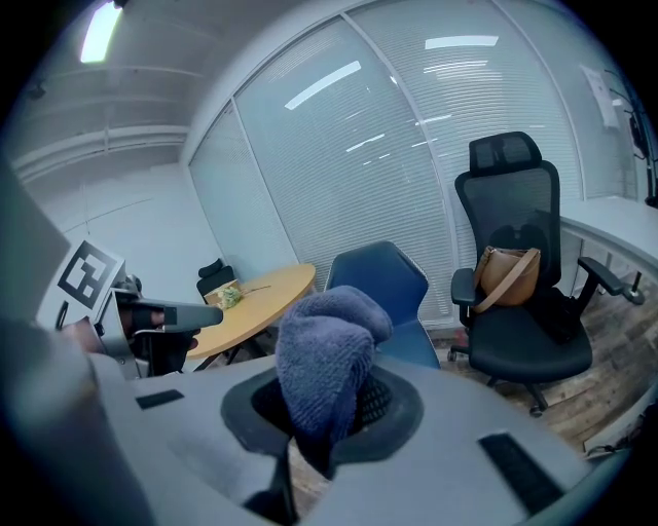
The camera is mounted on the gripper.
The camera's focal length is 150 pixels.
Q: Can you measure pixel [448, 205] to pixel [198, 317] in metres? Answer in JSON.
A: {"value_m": 1.010}
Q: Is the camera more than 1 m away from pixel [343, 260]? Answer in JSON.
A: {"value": false}
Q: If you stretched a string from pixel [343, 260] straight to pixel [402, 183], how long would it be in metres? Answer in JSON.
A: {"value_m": 0.536}
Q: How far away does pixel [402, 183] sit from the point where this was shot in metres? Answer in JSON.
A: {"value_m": 0.727}
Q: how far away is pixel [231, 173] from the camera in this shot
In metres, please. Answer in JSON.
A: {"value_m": 1.138}
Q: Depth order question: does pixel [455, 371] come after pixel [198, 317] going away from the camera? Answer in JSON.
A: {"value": true}
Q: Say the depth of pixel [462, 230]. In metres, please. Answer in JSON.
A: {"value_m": 0.684}
